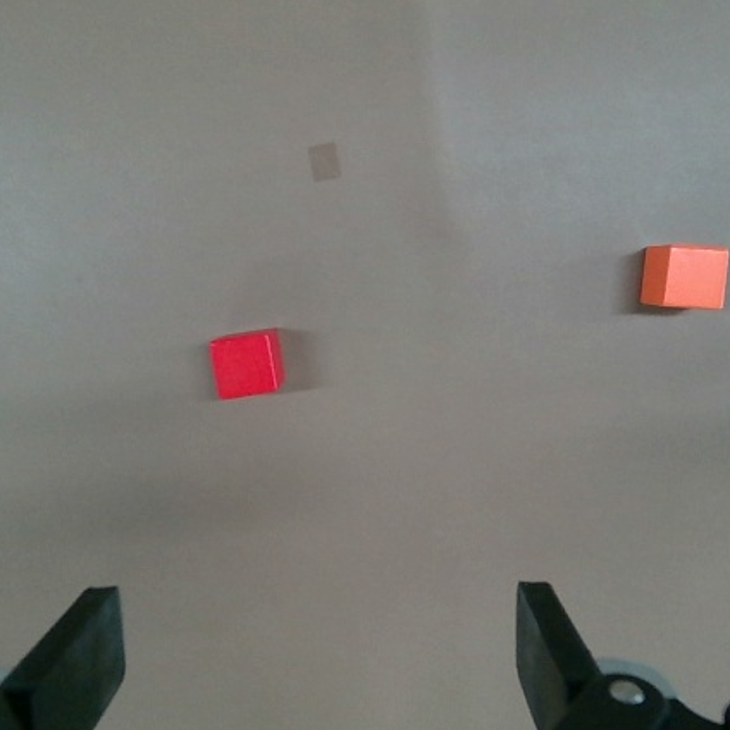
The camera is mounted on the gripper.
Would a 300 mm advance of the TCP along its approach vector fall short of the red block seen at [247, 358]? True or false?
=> true
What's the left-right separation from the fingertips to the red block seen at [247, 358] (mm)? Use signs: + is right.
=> -87
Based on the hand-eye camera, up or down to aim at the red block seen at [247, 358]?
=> up
